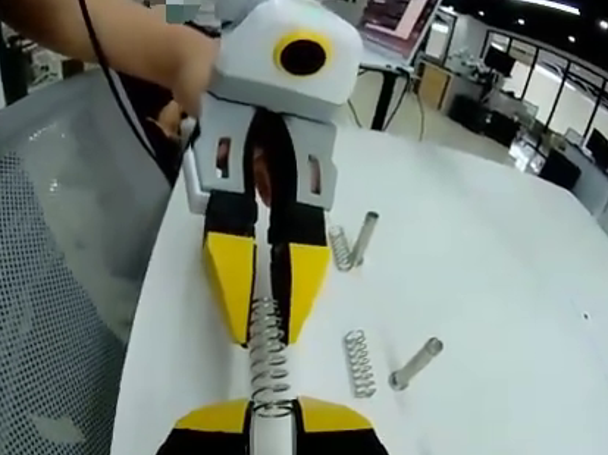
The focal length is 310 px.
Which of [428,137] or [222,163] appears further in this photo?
[428,137]

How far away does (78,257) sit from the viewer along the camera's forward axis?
205 mm

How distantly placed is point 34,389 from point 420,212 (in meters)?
0.466

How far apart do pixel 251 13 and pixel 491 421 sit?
32.5 cm

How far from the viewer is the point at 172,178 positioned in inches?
14.51

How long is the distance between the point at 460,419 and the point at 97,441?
0.278 m

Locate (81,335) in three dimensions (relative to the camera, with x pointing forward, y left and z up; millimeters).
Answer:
(180, 167, -78)

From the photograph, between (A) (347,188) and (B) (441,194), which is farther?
(B) (441,194)

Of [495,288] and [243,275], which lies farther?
[495,288]

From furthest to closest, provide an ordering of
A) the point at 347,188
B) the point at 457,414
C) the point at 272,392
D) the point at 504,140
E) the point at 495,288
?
the point at 504,140, the point at 347,188, the point at 495,288, the point at 457,414, the point at 272,392

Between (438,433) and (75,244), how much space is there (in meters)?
0.325

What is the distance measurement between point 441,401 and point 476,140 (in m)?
4.896

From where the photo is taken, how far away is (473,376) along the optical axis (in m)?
0.224

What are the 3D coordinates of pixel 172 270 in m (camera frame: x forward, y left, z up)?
(0.256, 0.116, -0.037)

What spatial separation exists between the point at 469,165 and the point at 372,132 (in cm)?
24.3

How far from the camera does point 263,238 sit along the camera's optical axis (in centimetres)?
31.5

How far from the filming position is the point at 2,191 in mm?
140

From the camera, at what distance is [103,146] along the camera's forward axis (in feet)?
0.838

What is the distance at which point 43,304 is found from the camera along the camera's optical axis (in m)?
0.153

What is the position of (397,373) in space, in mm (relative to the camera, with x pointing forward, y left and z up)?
(209, -73, -107)

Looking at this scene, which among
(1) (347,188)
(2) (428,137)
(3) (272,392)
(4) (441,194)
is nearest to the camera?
(3) (272,392)

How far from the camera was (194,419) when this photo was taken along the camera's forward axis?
80 mm

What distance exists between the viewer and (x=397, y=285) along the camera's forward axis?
29.5 cm
